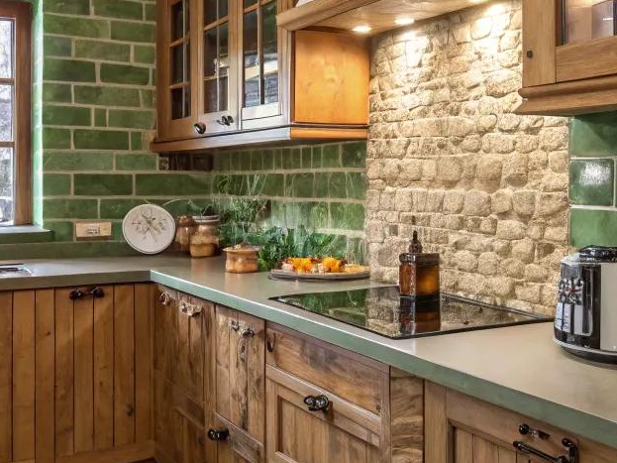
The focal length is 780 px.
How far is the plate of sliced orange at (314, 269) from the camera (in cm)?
298.8
